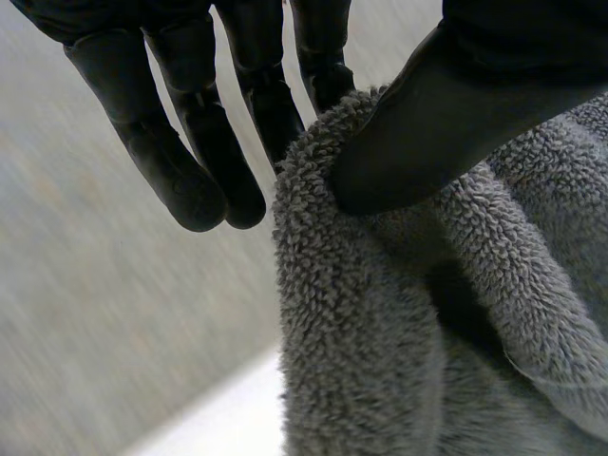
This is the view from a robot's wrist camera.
Between pixel (22, 272) and pixel (227, 370), the lens is nearest to pixel (22, 272).
The real-world distance between pixel (223, 243) and pixel (66, 348) is approximately 11.7 inches.
The z-distance from the camera to pixel (57, 408) is 23.1 inches.
The camera sees pixel (22, 229) at a depth of 22.5 inches.
From the look of it, pixel (223, 243) is 26.6 inches from the camera.
The z-distance from the camera to pixel (233, 430) is 20.3 inches.
